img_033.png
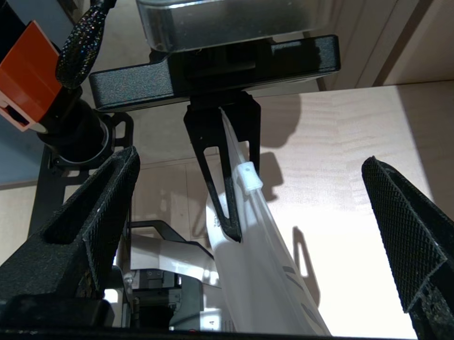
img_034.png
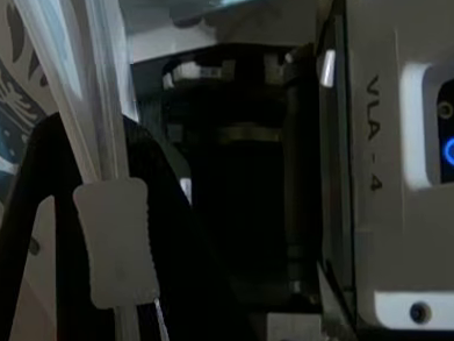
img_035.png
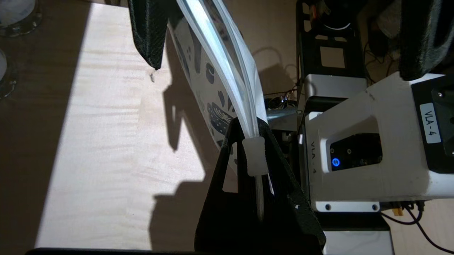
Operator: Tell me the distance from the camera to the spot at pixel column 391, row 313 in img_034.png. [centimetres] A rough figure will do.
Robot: 43
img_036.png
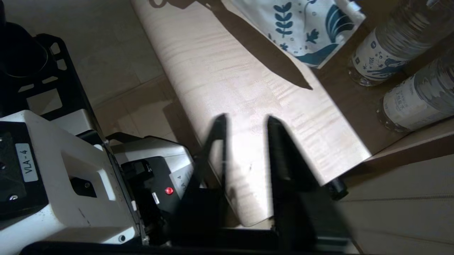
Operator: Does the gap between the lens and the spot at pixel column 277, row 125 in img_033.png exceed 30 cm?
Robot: yes
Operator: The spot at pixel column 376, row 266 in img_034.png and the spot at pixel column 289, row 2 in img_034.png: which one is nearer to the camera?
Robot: spot at pixel column 376, row 266 in img_034.png
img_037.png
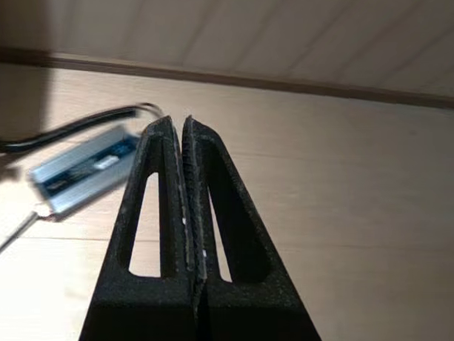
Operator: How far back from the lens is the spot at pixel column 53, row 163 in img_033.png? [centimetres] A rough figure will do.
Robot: 51
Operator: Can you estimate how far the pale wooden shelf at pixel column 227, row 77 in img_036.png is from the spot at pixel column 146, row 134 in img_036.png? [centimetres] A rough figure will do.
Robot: 85
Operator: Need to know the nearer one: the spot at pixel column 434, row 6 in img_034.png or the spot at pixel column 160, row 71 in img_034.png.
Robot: spot at pixel column 434, row 6 in img_034.png
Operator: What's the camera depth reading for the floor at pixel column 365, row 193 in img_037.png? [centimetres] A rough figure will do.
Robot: 133
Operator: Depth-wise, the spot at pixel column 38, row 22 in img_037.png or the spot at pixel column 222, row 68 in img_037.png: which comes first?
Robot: spot at pixel column 38, row 22 in img_037.png
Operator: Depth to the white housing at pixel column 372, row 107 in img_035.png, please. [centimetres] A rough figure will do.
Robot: 30
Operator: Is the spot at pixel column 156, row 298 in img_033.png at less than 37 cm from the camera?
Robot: no
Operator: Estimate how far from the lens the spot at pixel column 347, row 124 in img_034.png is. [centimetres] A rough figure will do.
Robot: 46
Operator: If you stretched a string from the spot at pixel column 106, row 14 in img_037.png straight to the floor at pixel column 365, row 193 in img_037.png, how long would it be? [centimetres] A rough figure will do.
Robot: 80
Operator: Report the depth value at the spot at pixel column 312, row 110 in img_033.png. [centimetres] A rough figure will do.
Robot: 36
